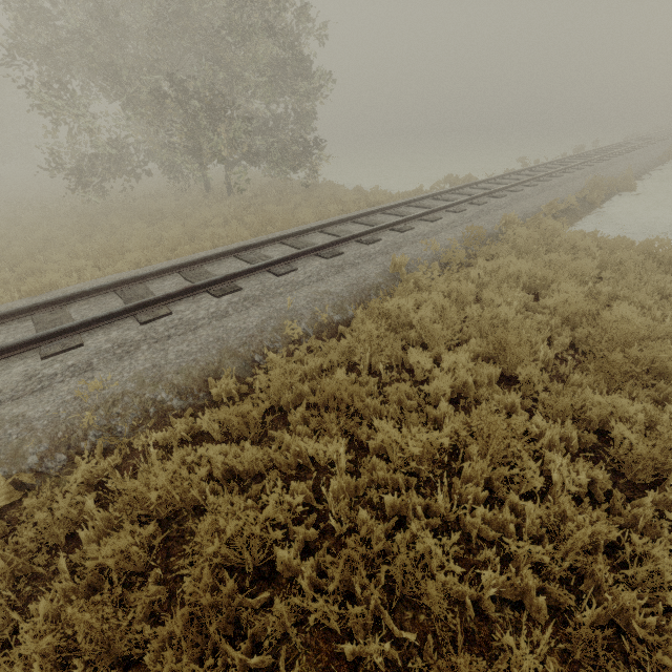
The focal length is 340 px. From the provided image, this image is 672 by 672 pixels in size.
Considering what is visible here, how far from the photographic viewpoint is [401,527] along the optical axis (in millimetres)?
3338

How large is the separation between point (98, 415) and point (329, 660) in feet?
12.1

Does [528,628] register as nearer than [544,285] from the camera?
Yes

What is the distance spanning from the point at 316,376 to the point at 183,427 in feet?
6.12

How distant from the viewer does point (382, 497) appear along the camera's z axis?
3619mm

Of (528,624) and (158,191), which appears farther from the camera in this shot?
(158,191)

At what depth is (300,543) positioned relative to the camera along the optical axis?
3168 mm

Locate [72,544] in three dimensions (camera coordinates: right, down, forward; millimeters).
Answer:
(-2654, 2103, 3391)

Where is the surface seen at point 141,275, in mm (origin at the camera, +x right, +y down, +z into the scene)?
(-4203, -1303, 7250)

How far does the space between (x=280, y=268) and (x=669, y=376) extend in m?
6.77

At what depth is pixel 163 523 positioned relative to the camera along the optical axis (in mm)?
3518

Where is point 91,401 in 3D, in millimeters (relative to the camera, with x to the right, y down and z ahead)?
(-3204, 861, 4410)

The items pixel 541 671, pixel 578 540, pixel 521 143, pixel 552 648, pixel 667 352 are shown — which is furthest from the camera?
pixel 521 143

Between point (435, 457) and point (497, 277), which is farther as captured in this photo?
point (497, 277)

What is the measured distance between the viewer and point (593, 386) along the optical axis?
4473 millimetres

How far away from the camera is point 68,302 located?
21.5ft

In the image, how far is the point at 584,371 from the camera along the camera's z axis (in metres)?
4.95

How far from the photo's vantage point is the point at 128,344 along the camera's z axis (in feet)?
17.6

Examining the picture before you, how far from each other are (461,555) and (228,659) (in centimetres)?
205

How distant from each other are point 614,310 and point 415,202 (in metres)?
8.37

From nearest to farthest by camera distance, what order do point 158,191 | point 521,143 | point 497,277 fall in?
point 497,277, point 158,191, point 521,143
